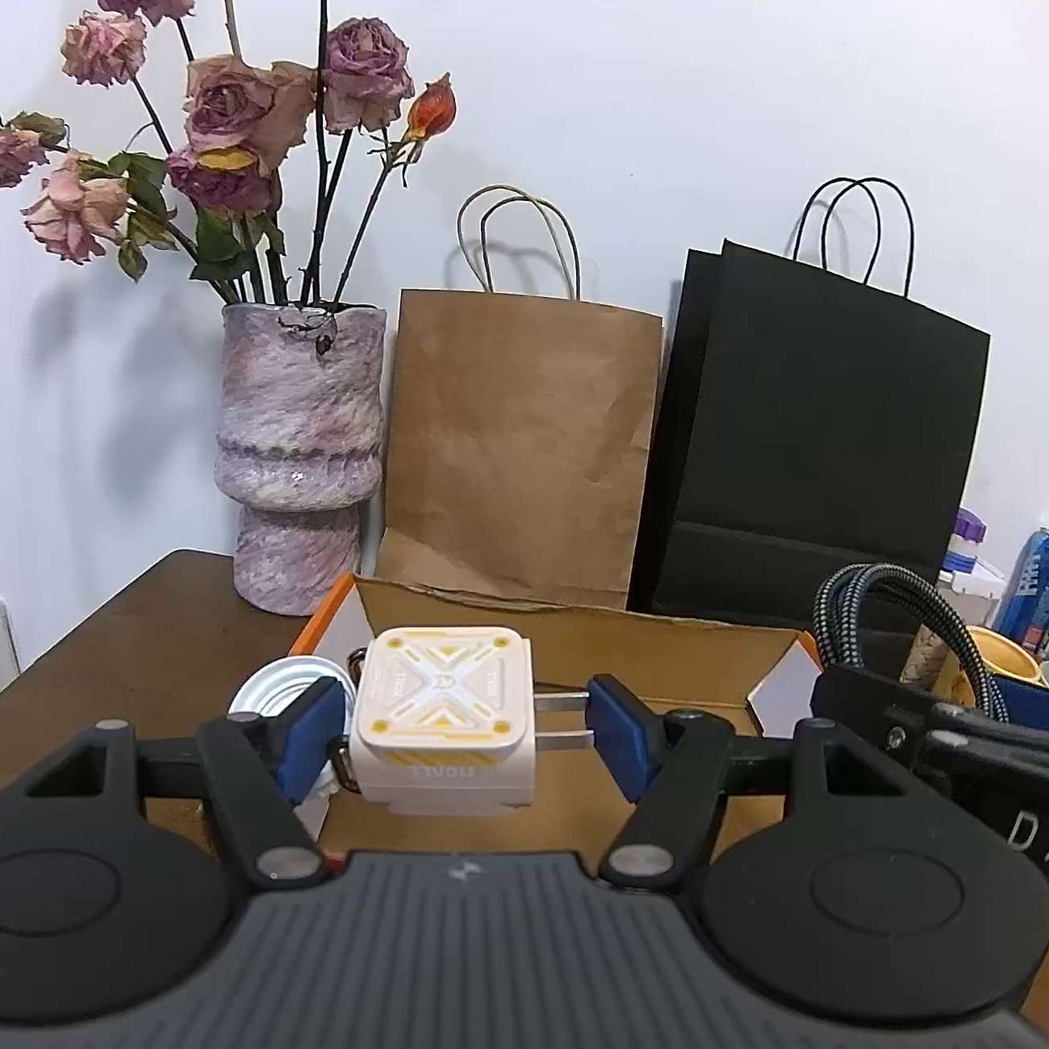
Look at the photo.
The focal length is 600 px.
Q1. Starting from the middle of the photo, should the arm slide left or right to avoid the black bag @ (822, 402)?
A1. Left.

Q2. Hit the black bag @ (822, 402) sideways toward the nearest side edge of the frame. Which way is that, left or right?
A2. Right.

